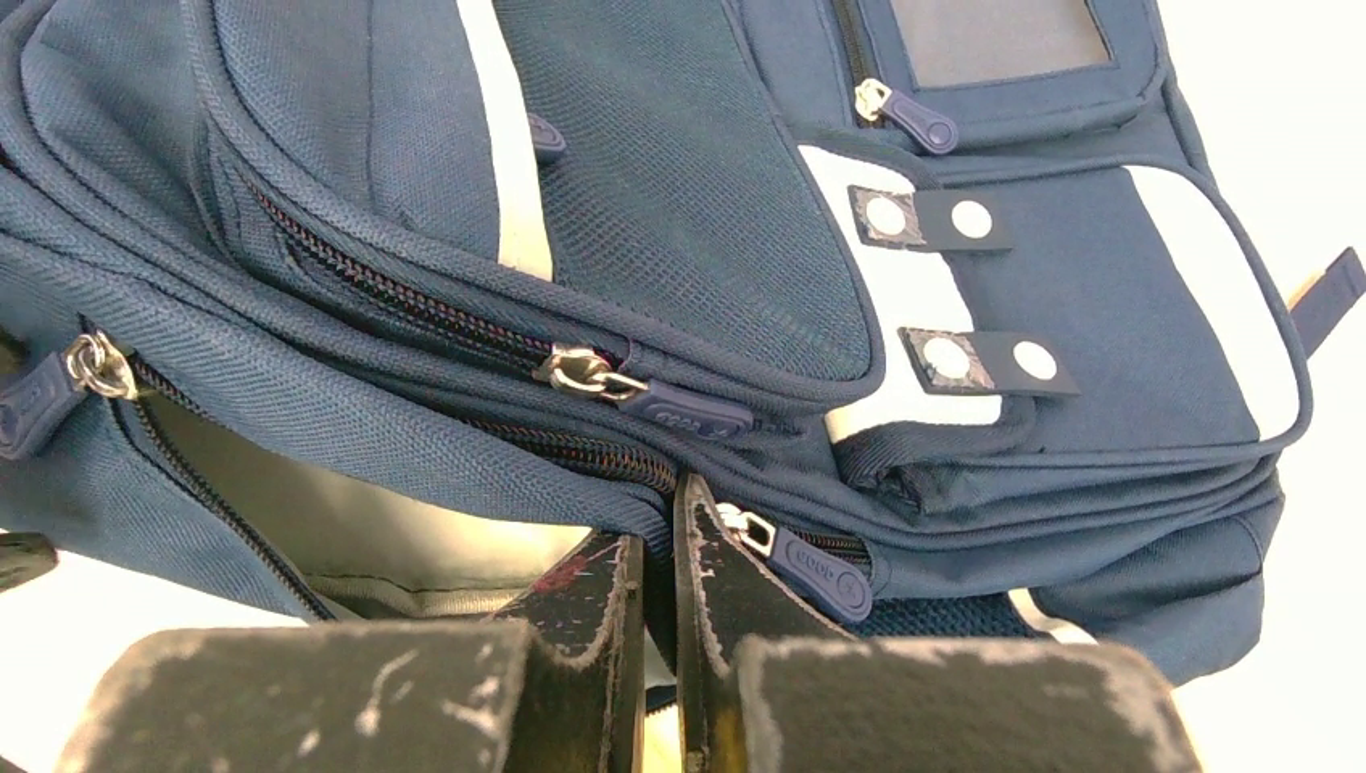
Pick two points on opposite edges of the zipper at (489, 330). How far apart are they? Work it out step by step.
Real size ≈ 8.6 cm
Opposite edges: (288, 240), (731, 439)
Size in the image = √((731 − 288)² + (439 − 240)²) = 486 px
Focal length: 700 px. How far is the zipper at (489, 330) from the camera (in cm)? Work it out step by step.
Depth = focal length × real size ÷ size in the image = 700 × 8.6 ÷ 486 = 12.4 cm
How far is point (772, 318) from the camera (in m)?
0.159
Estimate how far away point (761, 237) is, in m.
0.173
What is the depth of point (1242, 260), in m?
0.269
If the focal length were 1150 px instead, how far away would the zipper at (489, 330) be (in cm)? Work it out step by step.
Depth = focal length × real size ÷ size in the image = 1150 × 8.6 ÷ 486 = 20.3 cm
